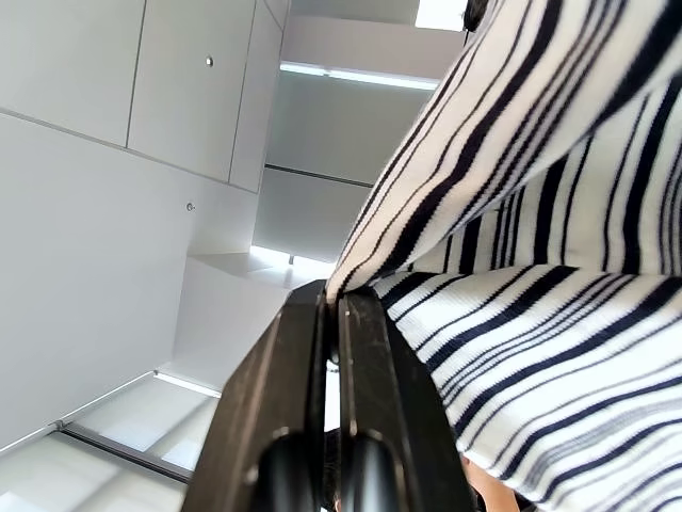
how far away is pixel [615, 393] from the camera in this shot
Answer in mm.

~92 mm

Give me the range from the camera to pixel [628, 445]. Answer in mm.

~91 mm

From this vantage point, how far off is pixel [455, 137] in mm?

~85 mm

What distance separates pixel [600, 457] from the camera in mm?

~93 mm

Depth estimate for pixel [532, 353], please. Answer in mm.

~94 mm

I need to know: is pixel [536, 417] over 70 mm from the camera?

yep

